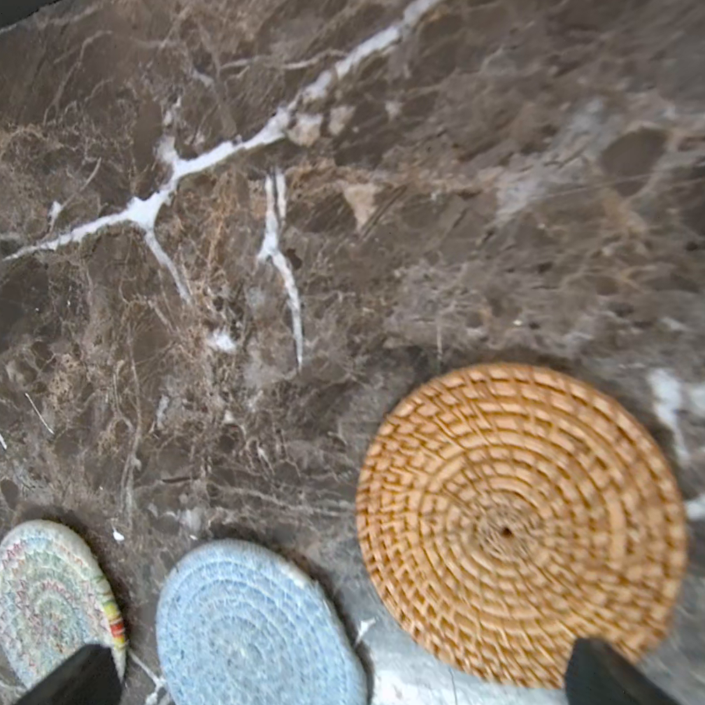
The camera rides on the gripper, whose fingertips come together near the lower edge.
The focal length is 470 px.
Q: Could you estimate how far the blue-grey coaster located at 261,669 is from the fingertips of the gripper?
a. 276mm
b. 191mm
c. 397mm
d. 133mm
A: d
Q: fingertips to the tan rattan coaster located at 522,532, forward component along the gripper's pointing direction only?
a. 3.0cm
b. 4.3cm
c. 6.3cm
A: c
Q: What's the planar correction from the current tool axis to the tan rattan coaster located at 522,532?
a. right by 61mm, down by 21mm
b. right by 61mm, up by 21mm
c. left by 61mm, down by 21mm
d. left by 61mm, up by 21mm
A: a
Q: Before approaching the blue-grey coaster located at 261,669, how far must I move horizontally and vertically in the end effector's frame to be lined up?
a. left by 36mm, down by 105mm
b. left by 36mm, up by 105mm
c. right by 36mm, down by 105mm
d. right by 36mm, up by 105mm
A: a
